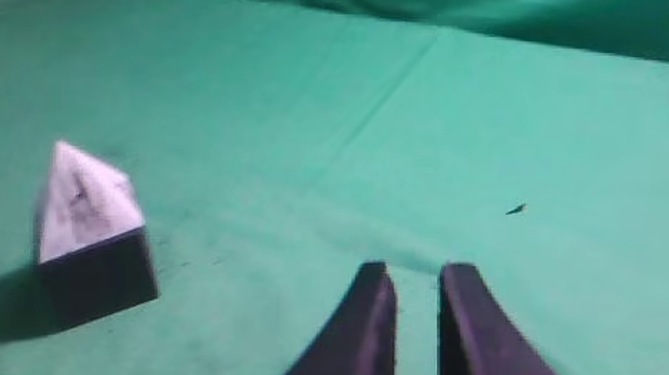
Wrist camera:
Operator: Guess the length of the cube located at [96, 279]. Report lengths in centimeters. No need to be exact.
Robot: Estimated 11 cm.
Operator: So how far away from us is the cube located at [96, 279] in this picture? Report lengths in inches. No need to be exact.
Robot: About 17 in.
